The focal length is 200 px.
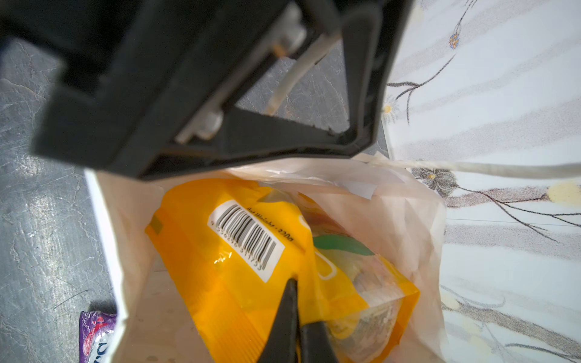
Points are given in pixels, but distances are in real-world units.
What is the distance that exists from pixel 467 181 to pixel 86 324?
2.186 feet

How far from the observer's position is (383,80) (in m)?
0.057

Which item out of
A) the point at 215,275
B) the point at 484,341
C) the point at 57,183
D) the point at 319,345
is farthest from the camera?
the point at 484,341

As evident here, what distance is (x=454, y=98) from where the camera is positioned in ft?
1.427

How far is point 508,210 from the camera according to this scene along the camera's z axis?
400 millimetres

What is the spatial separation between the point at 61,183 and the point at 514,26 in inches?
27.61

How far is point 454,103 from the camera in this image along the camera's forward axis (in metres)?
0.437

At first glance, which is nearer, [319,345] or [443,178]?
[319,345]

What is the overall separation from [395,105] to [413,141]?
10.2 cm

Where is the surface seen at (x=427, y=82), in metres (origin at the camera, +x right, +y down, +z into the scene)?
(0.296, -0.198, 0.471)

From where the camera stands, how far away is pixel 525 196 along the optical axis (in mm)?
377

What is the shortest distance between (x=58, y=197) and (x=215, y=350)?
30.0cm

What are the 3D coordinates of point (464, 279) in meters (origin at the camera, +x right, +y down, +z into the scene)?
(0.392, 0.235, 0.487)

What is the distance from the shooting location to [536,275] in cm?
38.6

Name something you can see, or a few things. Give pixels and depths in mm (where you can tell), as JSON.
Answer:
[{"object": "yellow packet", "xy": [220, 251], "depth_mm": 108}, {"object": "bag", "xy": [392, 220]}]

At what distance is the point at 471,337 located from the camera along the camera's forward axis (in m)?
0.499

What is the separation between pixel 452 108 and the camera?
441 mm

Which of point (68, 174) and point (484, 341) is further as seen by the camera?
point (484, 341)
